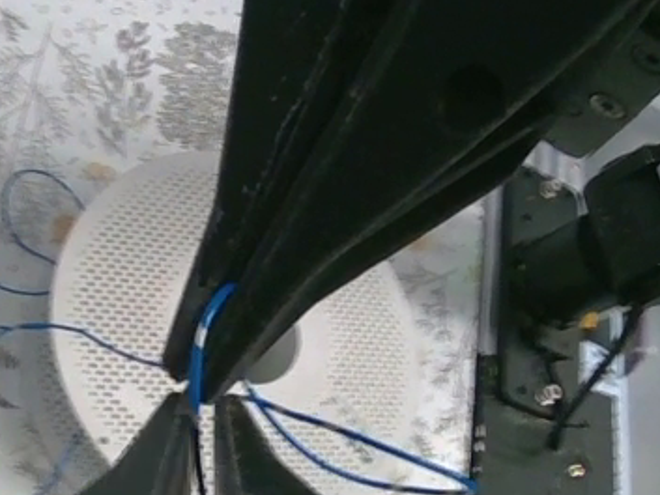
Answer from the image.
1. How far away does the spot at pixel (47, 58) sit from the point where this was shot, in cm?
~47.7 centimeters
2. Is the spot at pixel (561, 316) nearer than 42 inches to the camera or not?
Yep
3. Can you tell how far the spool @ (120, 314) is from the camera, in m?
~0.362 meters
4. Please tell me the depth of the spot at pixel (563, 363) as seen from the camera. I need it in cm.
~58.7 centimeters
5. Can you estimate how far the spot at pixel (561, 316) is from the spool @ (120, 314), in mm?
~333 millimeters
